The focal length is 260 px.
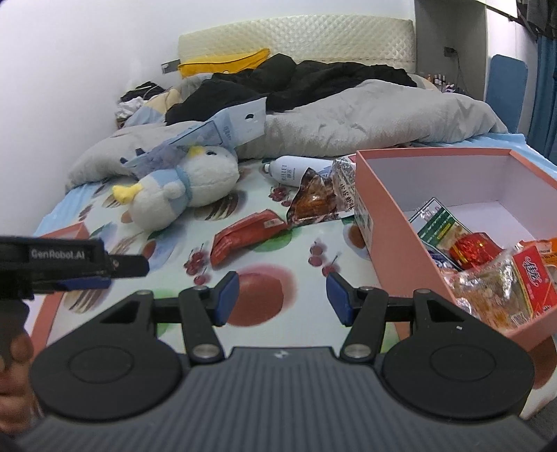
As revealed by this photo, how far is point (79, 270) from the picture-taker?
0.119m

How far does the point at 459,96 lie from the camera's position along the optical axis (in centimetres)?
63.1

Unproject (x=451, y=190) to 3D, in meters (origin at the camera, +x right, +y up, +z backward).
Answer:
(0.299, 0.044, -0.387)

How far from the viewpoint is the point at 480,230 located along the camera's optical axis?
0.345 metres

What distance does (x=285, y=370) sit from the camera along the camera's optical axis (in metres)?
0.050

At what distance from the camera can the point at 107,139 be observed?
0.766 m

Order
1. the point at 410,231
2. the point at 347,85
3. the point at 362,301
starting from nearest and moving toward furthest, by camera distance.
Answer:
the point at 362,301
the point at 410,231
the point at 347,85

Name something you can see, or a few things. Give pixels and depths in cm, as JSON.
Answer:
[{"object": "red snack pack", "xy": [245, 233], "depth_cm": 37.4}, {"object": "pale blue bag", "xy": [209, 139], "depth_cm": 46.5}, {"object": "white bottle", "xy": [296, 169], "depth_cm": 47.8}, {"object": "white plush bird", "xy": [181, 188], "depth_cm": 41.1}, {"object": "pink box", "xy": [390, 216], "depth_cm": 24.8}]

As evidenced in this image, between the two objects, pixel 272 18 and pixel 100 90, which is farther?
pixel 272 18

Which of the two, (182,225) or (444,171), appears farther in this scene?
(182,225)

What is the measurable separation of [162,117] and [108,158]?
2.073 ft

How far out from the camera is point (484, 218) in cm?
36.7

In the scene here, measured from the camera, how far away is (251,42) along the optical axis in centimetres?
156.0

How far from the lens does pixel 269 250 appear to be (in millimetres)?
375

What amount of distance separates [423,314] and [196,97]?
2.756 ft

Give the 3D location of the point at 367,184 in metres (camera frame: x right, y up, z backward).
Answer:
(0.107, 0.040, -0.315)

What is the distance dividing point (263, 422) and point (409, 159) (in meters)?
0.398

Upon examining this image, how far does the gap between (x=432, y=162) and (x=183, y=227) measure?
0.442 m
